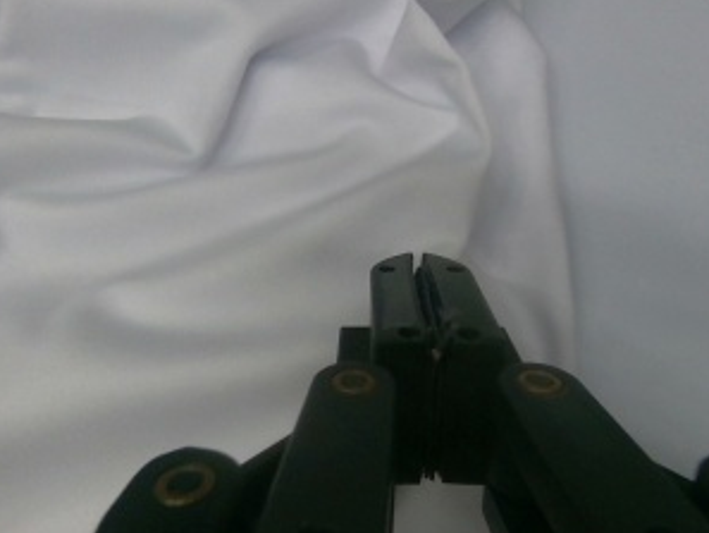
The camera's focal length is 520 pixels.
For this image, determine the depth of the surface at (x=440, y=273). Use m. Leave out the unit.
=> 0.10
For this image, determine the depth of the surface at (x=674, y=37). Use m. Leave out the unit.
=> 0.14
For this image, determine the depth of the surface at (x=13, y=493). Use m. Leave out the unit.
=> 0.11
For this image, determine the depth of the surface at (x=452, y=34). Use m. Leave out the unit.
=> 0.15
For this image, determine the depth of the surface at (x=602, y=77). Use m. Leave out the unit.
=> 0.14
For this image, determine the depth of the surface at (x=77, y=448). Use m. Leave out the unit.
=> 0.11
